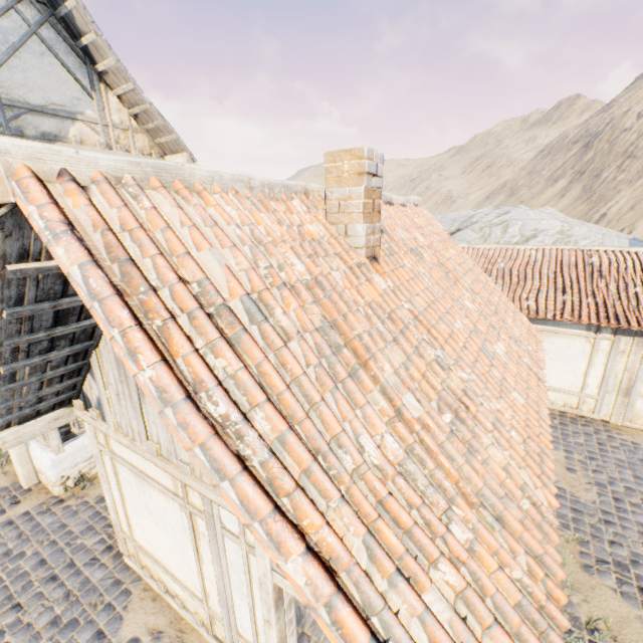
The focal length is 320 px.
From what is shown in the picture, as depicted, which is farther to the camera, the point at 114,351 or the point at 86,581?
the point at 86,581

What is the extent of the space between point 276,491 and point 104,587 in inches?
237

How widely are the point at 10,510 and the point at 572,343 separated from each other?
555 inches

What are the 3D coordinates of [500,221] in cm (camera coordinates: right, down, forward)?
(1241, -692, 2225)

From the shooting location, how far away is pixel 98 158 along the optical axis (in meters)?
2.04

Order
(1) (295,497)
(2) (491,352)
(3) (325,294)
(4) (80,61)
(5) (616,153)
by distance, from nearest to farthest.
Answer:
(1) (295,497)
(3) (325,294)
(2) (491,352)
(4) (80,61)
(5) (616,153)

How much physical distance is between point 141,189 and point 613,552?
28.6ft

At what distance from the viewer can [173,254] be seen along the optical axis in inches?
81.3

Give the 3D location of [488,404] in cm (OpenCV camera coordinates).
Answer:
(182, 90, 350)

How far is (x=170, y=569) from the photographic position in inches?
186

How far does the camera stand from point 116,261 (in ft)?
5.79

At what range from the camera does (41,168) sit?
1.80 metres

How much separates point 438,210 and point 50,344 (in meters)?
81.1

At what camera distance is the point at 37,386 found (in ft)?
12.1

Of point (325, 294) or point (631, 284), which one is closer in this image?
point (325, 294)

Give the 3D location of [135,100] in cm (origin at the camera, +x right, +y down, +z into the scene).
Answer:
(-402, -476, 694)

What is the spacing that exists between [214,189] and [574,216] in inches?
1959

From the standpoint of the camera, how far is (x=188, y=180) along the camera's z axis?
101 inches

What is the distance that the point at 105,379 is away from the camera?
12.6 feet

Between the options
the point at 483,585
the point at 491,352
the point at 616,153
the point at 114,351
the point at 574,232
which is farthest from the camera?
the point at 616,153

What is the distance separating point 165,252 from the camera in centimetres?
205

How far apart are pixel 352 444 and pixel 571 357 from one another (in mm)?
10004

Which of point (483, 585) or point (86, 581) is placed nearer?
point (483, 585)
